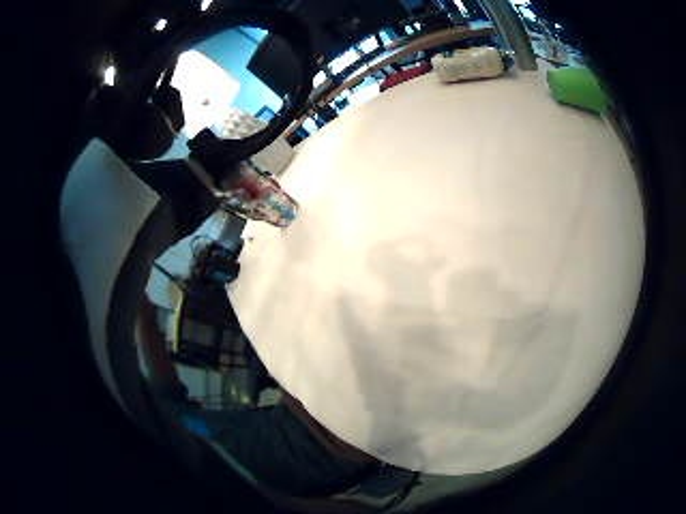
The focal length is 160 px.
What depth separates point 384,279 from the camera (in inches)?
6.16

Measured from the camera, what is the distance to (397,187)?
20.6 cm

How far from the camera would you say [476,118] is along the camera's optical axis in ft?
0.52

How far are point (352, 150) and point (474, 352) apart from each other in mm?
395

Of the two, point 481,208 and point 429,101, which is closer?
point 481,208

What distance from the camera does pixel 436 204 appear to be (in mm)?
156

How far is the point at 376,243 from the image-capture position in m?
0.19

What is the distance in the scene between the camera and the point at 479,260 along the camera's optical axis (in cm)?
10.6

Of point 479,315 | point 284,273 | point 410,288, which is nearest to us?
point 479,315

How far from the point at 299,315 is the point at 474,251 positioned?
0.739 feet

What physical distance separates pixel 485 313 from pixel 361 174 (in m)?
0.26

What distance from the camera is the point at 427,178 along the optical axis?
0.586 ft

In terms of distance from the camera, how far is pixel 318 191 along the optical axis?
1.212ft

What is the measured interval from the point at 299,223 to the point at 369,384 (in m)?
0.32

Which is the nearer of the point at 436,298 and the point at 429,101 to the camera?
the point at 436,298

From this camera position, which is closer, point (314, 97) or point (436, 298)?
point (436, 298)

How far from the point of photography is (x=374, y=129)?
13.35 inches

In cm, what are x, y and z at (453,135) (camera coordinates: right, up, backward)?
(14.4, 13.3, -17.7)

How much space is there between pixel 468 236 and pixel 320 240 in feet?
0.68

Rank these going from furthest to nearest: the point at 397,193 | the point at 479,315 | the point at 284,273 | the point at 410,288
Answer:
the point at 284,273 → the point at 397,193 → the point at 410,288 → the point at 479,315

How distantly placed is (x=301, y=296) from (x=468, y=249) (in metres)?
0.22

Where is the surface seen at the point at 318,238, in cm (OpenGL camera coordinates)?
(-4.7, -0.8, -27.7)

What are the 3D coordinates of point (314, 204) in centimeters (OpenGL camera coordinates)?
(-7.0, 6.5, -35.4)
